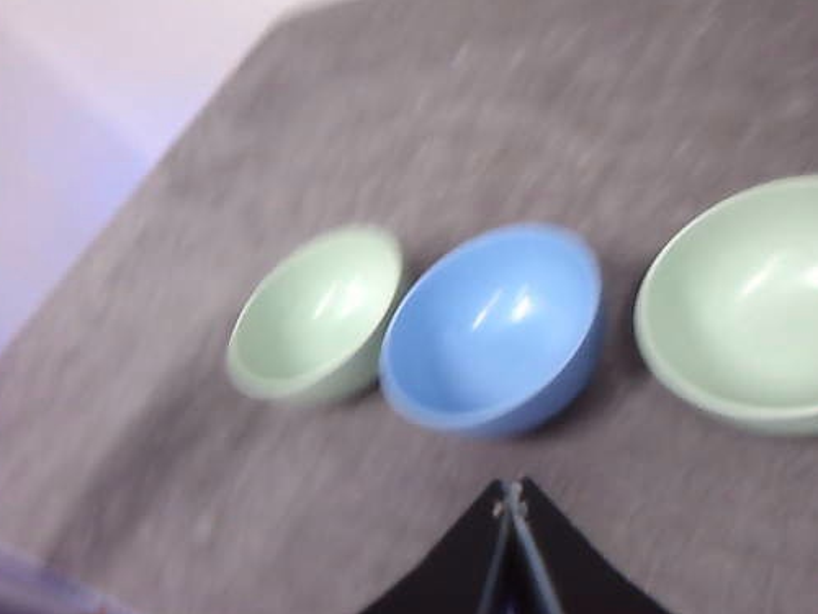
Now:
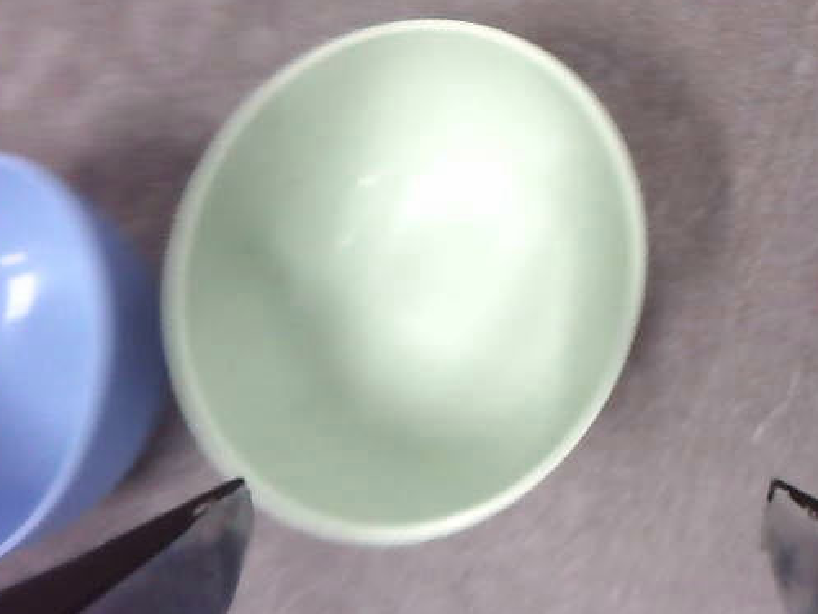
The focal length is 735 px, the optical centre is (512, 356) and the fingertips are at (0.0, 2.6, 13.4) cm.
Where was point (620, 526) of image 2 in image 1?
out of view
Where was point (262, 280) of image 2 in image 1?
[679, 313]
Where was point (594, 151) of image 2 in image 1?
out of view
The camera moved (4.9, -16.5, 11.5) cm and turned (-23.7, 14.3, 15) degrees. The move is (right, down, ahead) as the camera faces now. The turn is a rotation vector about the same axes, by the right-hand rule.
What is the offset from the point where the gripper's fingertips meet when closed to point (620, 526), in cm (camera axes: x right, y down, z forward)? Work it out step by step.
In image 1: out of view, so can't triangulate
Depth ≈ 22.4 cm
Right of the camera = (x - centre x) * depth / focal length = (620 - 512) * 22.4 / 735 = 3.3 cm
Down from the camera = (y - centre y) * depth / focal length = (526 - 356) * 22.4 / 735 = 5.2 cm
Offset = (right, down, depth) - fingertips = (3.3, 5.2, 22.4) - (0.0, 2.6, 13.4) = (3.3, 2.6, 9.0) cm
Between the fingers? no
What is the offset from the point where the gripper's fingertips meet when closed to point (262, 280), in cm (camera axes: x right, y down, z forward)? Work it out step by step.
In image 1: (679, 313)
Lens distortion: small
Without the rotation = (679, 313) rotated by (23.7, -14.3, -15) degrees = (440, -35)
Parallax in y = -35 - 280 = -315 px
Pixels from centre = -35 - 356 = -391 px
Depth = (focal length * move down - pixels from centre * move ahead) / parallax = (735 * (-16.5) - (-391) * 11.5) / (-315) = (-12127.5 - (-4496.5)) / (-315) = -7631 / (-315) = 24.2 cm
Right of the camera = (x - centre x) * depth / focal length = (262 - 512) * 24.2 / 735 = -8.2 cm
Down from the camera = (y - centre y) * depth / focal length = (280 - 356) * 24.2 / 735 = -2.5 cm
Offset = (right, down, depth) - fingertips = (-8.2, -2.5, 24.2) - (0.0, 2.6, 13.4) = (-8.2, -5.1, 10.8) cm
Between the fingers? no
